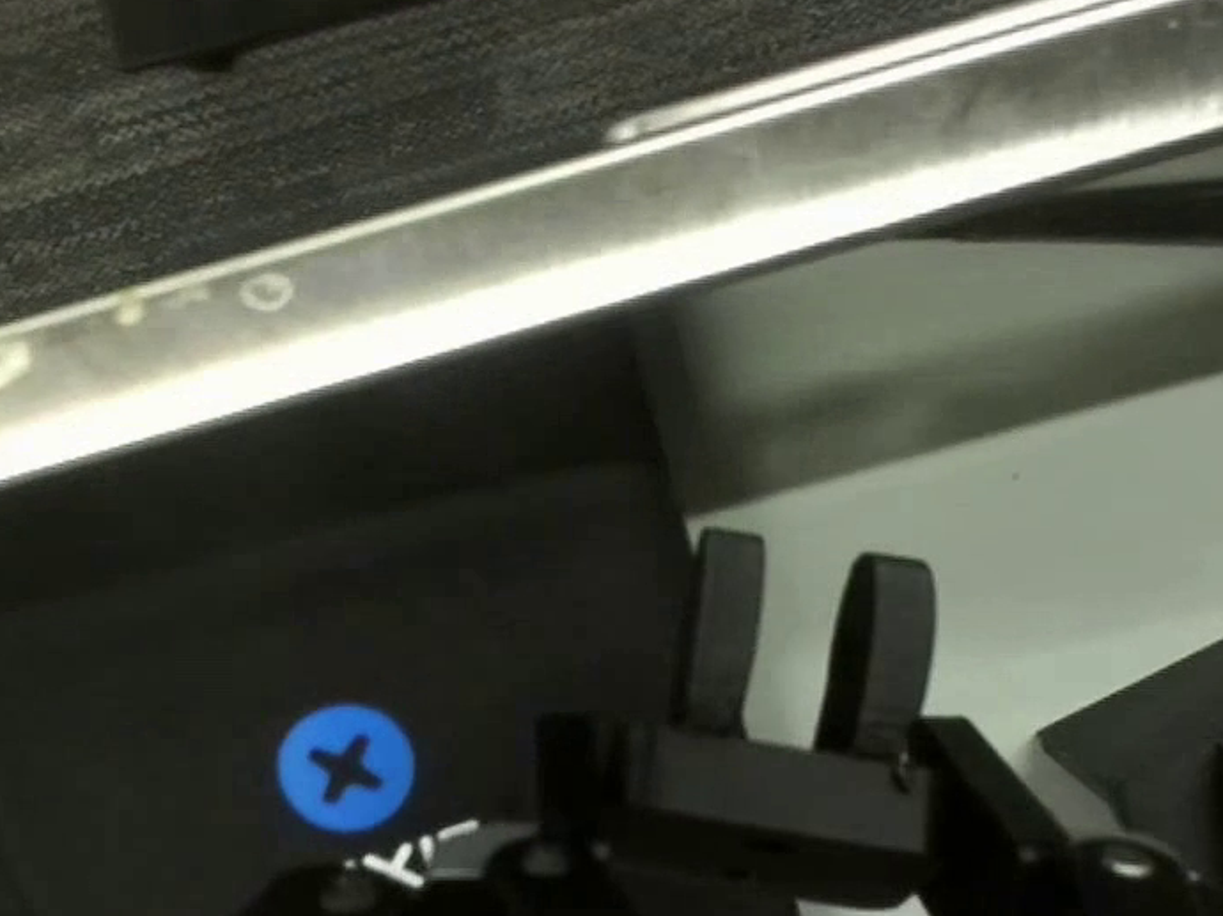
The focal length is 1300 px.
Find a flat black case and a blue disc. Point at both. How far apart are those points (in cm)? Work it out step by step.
Flat black case: pixel (162, 716), depth ≈ 19.5 cm
Blue disc: pixel (305, 769), depth ≈ 19.8 cm
Difference across the image ≈ 2.3 cm
Depth difference = 19.8 - 19.5 = 0.3 cm
Total distance = sqrt(difference across the image^2 + depth difference^2) = sqrt(2.3^2 + 0.3^2) = 2.3 cm
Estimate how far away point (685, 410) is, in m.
0.218
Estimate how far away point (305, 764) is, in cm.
19.8
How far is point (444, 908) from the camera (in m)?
0.126
